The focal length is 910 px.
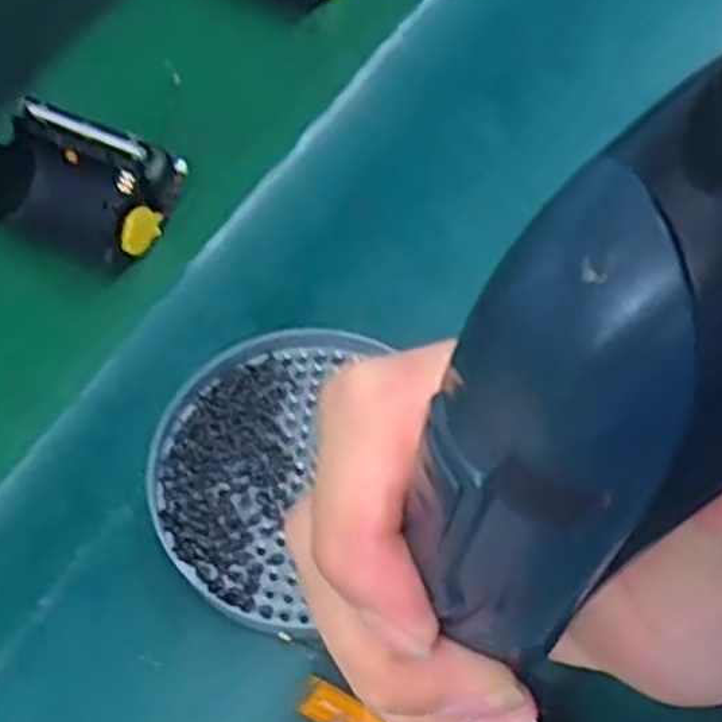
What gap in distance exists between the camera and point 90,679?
0.316m

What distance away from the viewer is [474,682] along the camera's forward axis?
0.513 ft

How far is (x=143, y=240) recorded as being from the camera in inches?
15.87

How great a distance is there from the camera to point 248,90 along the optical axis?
45.4cm

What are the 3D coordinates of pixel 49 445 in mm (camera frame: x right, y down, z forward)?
(-120, 33, 349)

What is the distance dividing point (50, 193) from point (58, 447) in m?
0.128

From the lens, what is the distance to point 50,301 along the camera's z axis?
1.296 ft

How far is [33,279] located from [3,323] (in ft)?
0.077

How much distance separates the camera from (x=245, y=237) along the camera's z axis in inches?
16.14

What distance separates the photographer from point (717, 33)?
2.005ft

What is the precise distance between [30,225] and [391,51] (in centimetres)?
18.5

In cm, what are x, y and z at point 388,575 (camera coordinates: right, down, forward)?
(0.4, 3.4, 14.1)

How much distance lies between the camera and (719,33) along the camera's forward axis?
611 millimetres

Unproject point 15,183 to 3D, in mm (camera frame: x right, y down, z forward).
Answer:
(-151, -75, 414)

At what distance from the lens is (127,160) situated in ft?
1.304
